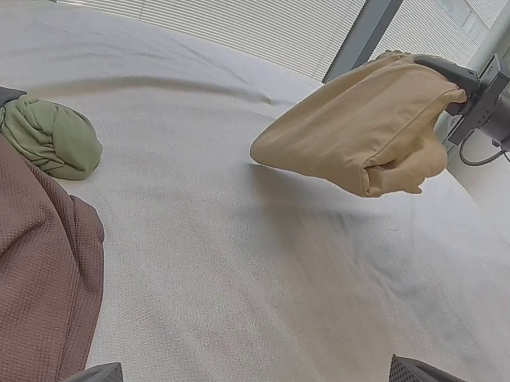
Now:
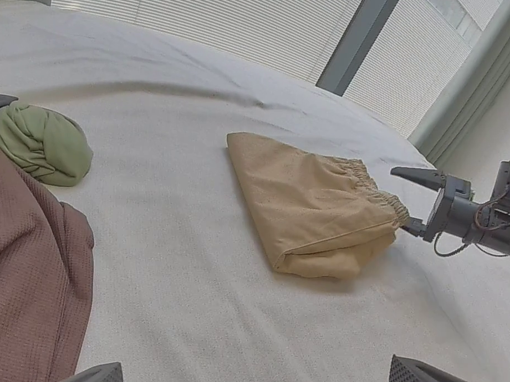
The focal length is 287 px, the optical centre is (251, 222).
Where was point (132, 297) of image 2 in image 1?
[143, 290]
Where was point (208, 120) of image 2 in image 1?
[216, 115]
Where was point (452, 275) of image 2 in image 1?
[459, 271]
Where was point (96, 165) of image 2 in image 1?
[105, 159]
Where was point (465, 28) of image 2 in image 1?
[471, 26]
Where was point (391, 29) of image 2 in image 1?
[397, 26]
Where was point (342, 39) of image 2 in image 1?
[348, 36]
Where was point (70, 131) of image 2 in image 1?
[79, 125]
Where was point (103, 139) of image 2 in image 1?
[112, 133]
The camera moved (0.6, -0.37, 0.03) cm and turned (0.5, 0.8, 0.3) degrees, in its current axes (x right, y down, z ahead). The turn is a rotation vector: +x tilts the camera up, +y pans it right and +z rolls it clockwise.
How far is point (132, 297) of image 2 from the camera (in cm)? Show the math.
Same point in image 1: (143, 290)
Lens distortion: too large to triangulate
Estimated depth ≈ 22.7 cm
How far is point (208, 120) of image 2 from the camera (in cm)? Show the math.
Same point in image 1: (216, 115)
Lens distortion: small
Without the rotation = (216, 115) rotated by (-0.5, -0.8, -0.3) degrees = (211, 118)
Parallax in x = 211 - 208 = 3 px, too small to triangulate
Estimated depth ≈ 50.0 cm
